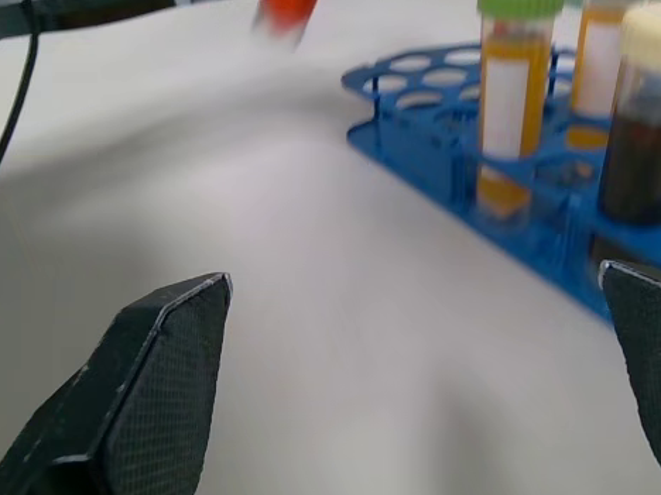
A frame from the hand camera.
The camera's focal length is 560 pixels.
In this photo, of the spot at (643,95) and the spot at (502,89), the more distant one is the spot at (502,89).
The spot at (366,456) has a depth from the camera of 7.1 inches.
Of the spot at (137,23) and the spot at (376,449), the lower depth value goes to the spot at (376,449).
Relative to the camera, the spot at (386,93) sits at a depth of 13.1 inches.
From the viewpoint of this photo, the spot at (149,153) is 15.3 inches away.
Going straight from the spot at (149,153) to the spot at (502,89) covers 9.7 inches.
